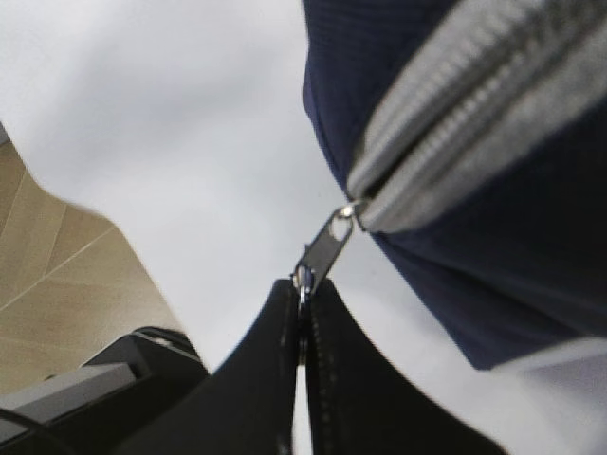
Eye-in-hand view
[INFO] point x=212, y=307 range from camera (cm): 22
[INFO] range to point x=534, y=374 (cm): 19
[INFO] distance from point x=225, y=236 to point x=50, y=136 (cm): 13
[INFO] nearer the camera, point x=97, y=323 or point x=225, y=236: point x=225, y=236
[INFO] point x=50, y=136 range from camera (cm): 27
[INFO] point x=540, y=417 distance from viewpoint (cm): 18
